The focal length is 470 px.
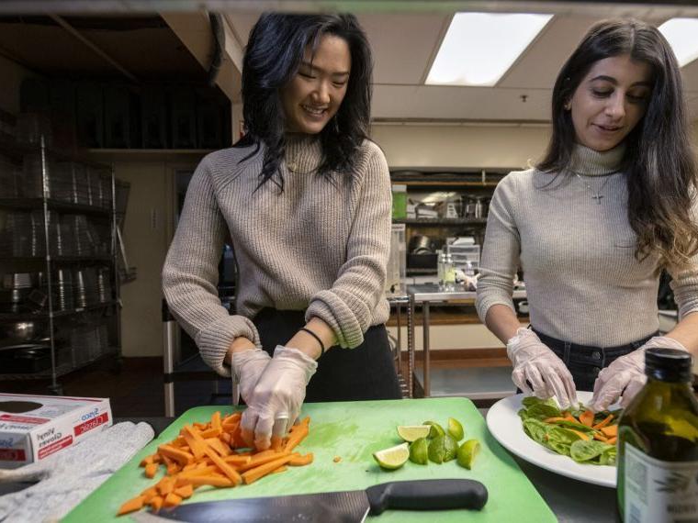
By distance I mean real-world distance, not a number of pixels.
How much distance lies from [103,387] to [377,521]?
4341mm

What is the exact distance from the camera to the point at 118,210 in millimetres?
4870

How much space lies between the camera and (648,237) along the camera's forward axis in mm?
1036

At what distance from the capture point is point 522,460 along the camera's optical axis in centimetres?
79

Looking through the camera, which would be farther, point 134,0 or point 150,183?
point 150,183

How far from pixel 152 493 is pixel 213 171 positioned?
709 mm

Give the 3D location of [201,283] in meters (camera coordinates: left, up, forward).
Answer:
(0.33, -0.05, 1.07)

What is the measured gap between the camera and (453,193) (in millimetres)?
5312

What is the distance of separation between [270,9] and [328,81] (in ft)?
2.40

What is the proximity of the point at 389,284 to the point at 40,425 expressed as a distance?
2.58 meters

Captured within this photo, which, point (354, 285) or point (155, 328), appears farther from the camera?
point (155, 328)

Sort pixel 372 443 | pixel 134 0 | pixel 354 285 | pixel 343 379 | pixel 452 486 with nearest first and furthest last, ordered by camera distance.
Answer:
pixel 134 0, pixel 452 486, pixel 372 443, pixel 354 285, pixel 343 379

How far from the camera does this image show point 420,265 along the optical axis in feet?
16.7

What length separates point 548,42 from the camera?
9.85 ft

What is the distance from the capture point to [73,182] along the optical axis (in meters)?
4.23

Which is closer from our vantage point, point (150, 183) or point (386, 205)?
point (386, 205)

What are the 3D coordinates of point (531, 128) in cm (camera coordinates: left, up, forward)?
(-203, 147, 508)

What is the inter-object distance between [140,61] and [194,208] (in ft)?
12.3

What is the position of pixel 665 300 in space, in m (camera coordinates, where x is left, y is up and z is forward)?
(-2.77, -0.34, 3.93)

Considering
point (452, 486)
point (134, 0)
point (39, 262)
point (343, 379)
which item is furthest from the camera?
point (39, 262)

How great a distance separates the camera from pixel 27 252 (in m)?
3.89

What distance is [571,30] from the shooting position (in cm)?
285

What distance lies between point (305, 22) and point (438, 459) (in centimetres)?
85
